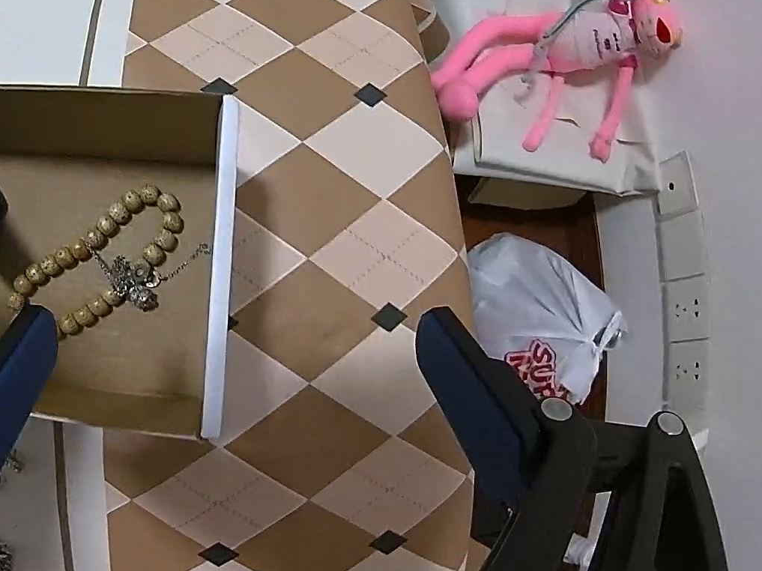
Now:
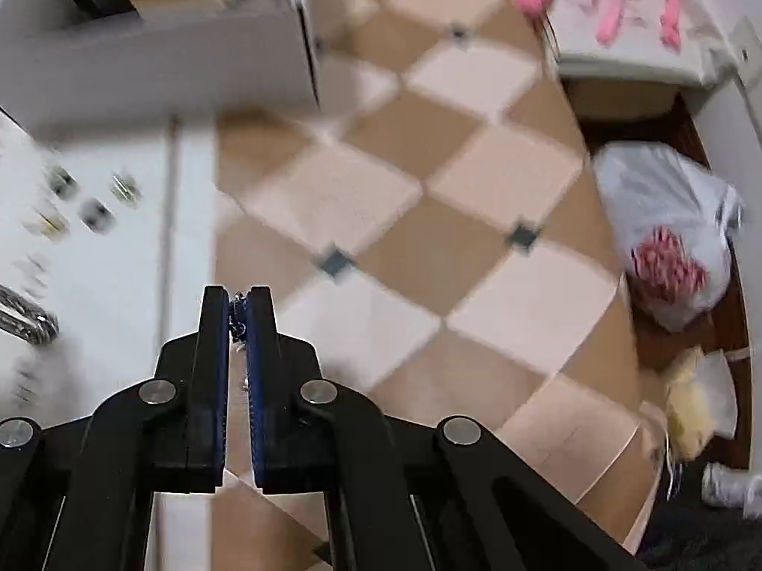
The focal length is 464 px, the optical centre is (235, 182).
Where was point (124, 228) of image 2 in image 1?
[14, 489]
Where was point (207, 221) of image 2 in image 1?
[94, 501]
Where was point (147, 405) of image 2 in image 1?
on the gripper
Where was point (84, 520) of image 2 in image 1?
on the gripper
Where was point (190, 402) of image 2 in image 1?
on the gripper
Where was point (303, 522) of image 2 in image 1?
out of view
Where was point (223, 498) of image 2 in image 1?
out of view
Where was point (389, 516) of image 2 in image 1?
on the gripper
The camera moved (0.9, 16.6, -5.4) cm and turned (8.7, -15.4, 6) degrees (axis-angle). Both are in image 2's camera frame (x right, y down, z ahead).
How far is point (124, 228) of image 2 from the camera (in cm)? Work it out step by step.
Same point in image 1: (14, 489)
Lens distortion: too large to triangulate
Estimated depth: about 22.3 cm
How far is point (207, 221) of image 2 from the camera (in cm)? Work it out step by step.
Same point in image 1: (94, 501)
Lens distortion: too large to triangulate
Estimated depth: about 21.5 cm
